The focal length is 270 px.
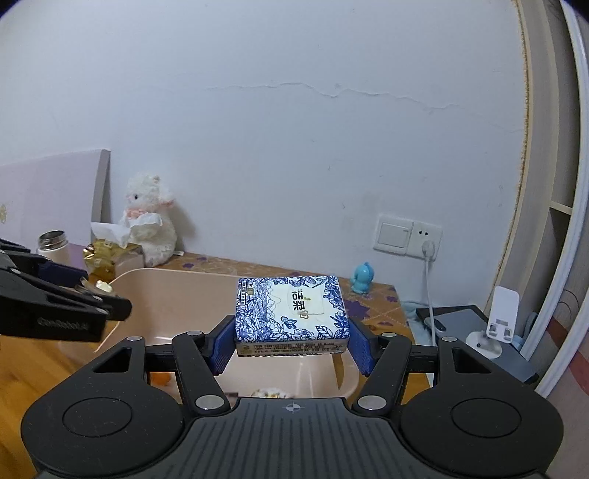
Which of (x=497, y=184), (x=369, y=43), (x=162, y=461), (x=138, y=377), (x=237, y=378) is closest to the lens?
(x=162, y=461)

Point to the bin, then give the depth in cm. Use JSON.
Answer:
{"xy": [177, 295], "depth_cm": 37.4}

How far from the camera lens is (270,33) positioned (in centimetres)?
50.4

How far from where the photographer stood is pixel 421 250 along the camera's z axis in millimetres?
642

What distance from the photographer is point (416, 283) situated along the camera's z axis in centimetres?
67.8

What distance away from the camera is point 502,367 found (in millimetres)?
427

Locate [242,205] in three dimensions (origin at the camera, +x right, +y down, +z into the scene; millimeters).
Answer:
(-120, -133, 674)

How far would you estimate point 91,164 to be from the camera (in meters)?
0.64

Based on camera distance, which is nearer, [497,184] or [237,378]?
[237,378]

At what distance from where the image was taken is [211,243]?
2.371 ft

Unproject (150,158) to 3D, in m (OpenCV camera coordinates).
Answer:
(-0.387, -0.278, 0.660)

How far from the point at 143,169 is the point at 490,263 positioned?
3.332 feet

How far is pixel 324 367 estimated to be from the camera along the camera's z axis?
0.34 metres

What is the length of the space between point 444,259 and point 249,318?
668 millimetres

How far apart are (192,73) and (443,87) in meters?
0.63

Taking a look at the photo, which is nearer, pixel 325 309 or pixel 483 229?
pixel 325 309

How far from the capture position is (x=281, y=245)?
696mm

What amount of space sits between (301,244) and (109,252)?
0.47 metres
